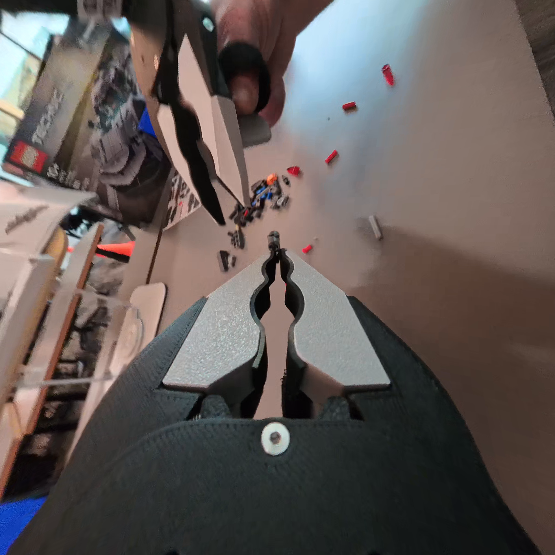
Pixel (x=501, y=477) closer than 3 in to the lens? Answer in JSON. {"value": false}
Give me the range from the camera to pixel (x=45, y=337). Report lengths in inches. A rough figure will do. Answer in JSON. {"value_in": 63}
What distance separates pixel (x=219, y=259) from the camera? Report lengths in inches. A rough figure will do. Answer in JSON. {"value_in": 13}
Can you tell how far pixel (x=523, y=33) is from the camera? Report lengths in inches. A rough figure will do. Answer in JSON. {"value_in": 7}
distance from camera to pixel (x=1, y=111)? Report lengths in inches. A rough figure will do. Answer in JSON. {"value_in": 183}
